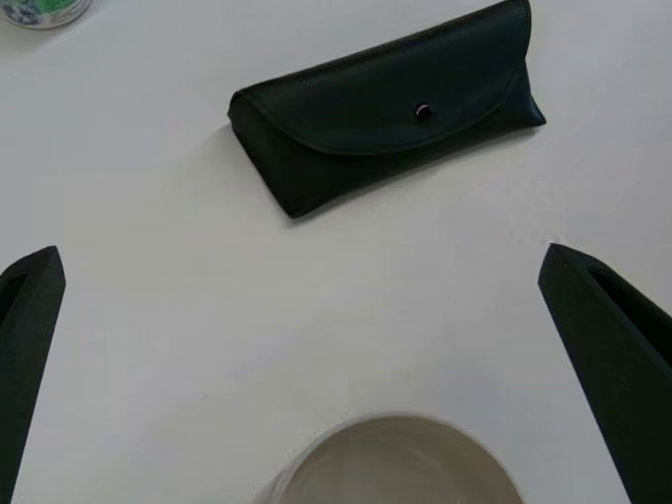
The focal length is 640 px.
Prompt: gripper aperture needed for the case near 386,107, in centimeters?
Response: I'd estimate 6.6 centimeters.

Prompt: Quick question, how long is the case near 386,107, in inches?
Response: I'd put the case near 386,107 at 6.3 inches.

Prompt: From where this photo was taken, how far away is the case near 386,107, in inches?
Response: Its depth is about 12.9 inches.

